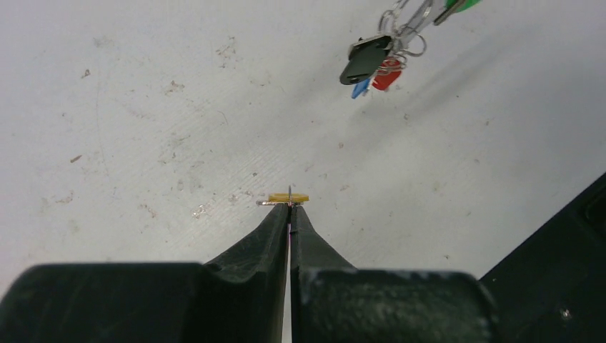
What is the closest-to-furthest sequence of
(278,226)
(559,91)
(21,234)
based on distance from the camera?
(278,226) < (21,234) < (559,91)

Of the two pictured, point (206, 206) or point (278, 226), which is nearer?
point (278, 226)

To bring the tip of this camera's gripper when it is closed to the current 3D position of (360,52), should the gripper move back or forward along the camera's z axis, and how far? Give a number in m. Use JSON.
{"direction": "forward", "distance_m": 0.033}

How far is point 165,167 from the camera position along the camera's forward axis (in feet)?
1.038

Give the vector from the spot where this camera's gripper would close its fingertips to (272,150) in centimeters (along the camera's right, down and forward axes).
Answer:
(-2.5, -4.3, 17.3)

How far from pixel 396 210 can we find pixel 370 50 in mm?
183

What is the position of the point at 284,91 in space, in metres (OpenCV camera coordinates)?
(-0.018, -0.090, 0.332)

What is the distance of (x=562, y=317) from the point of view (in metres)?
0.305

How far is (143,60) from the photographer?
0.332 metres

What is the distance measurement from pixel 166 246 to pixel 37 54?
25.2 cm

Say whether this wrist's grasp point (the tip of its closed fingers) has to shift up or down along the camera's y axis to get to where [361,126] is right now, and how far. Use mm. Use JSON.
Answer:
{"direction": "up", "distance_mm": 68}

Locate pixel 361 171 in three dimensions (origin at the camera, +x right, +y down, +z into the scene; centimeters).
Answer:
(6.3, -0.4, 32.2)

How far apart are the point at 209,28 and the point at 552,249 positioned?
433mm

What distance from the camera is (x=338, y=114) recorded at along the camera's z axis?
330 mm

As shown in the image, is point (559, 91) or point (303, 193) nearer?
point (303, 193)

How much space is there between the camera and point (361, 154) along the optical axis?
12.78 inches

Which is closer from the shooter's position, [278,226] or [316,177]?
[278,226]

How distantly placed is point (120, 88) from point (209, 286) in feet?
1.165

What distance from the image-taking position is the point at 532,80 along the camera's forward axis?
344 mm

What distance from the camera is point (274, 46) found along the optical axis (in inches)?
13.36

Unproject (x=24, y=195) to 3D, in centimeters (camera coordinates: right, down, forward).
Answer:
(-27.8, 2.0, 30.7)

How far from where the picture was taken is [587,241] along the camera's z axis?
1.041 ft

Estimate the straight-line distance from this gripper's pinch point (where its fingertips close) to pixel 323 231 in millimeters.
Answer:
170

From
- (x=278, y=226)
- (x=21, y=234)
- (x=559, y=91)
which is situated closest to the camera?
(x=278, y=226)

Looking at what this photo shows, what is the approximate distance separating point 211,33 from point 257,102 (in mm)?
95

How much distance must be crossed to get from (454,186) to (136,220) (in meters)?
0.328

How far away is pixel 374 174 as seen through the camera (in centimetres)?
32.2
